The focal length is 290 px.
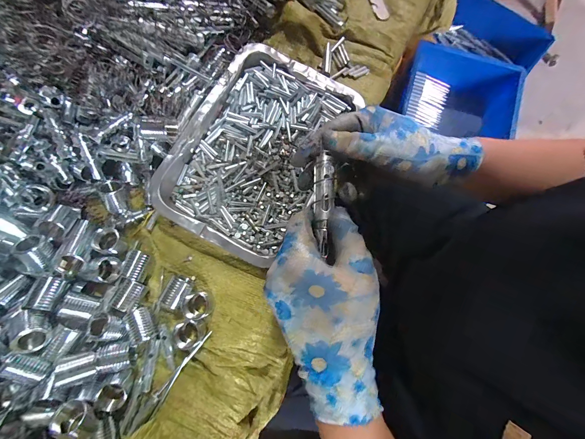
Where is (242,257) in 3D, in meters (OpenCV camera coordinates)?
(-0.056, 0.043, 0.324)

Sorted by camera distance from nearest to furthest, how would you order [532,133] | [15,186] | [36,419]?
[36,419] < [15,186] < [532,133]

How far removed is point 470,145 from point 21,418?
1.643 ft

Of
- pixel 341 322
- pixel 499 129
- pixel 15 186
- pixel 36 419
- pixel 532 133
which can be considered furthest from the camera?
pixel 532 133

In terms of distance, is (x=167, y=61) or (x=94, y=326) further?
(x=167, y=61)

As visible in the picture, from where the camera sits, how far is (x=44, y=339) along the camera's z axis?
11.18 inches

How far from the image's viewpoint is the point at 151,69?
1.178 feet

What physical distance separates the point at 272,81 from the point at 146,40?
16.2 centimetres

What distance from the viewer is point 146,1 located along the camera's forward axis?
34.7 cm

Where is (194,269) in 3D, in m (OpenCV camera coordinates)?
(-0.117, 0.060, 0.341)

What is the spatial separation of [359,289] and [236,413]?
0.22 meters

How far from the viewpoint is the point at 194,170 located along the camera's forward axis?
1.160ft

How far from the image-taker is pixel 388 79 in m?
0.41

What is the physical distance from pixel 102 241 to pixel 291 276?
263 mm

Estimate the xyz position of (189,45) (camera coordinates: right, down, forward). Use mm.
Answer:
(-133, -223, 367)

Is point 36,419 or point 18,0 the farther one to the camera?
point 18,0

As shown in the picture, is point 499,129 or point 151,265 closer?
point 151,265

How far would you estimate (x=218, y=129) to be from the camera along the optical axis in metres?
0.36

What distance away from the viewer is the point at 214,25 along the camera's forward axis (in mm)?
368

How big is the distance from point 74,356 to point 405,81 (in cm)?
100.3

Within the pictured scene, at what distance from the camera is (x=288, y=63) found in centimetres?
37.9

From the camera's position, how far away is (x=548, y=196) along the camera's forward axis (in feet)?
0.88

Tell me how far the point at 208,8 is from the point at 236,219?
27.4 cm
